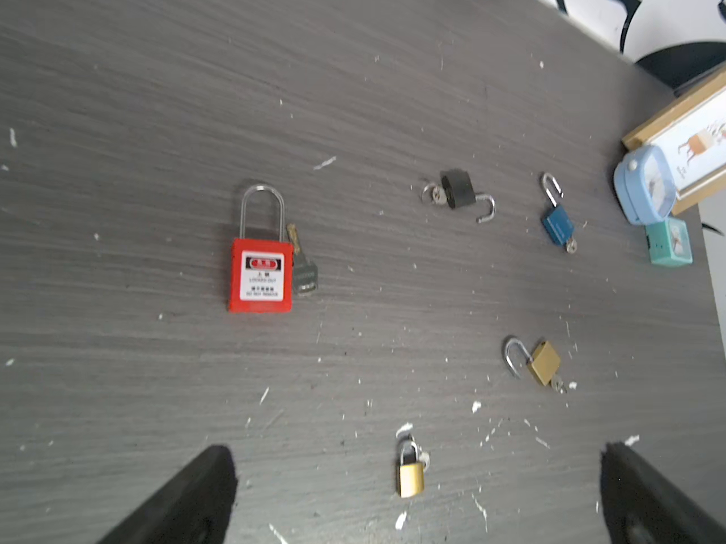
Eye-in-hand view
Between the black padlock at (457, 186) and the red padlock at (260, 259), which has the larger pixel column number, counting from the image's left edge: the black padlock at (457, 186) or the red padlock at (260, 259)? The black padlock
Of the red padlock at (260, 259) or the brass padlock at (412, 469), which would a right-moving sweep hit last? The brass padlock
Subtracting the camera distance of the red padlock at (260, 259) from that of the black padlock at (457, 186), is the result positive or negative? Positive
